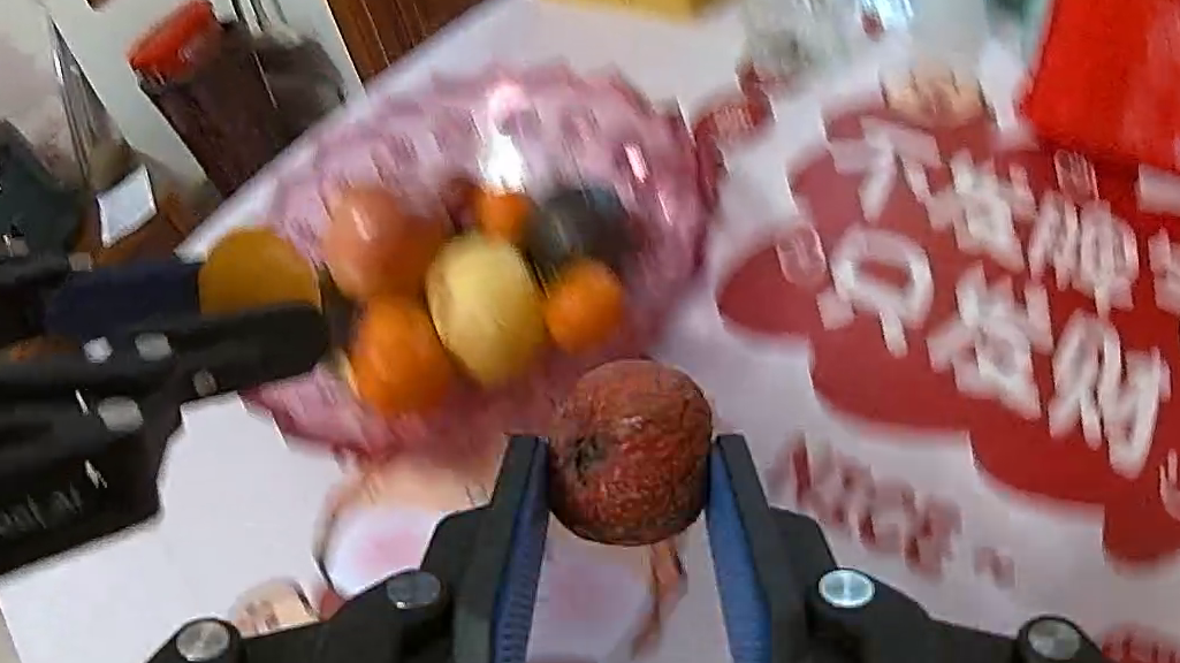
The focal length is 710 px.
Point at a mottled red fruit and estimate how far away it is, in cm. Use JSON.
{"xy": [632, 436], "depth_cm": 10.9}
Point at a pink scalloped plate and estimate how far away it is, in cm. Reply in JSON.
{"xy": [537, 130], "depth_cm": 43.9}
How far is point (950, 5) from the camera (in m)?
0.477
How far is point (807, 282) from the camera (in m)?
0.382
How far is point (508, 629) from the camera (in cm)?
8.1
